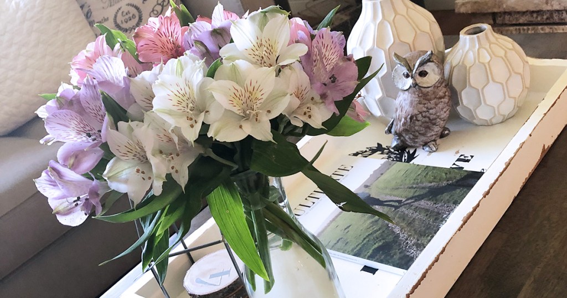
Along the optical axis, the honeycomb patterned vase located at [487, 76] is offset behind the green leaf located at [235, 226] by 35 centimetres.
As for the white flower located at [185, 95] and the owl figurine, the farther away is the owl figurine.
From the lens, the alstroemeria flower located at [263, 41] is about 61 centimetres away.
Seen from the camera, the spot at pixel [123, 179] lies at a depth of 60 centimetres.
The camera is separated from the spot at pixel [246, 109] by 60 centimetres.
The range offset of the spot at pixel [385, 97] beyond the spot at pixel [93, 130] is 48 centimetres.
